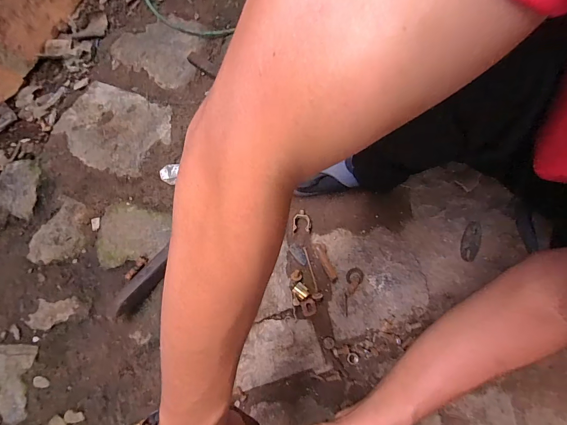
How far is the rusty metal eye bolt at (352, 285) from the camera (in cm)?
52.5
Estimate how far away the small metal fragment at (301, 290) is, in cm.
52.3
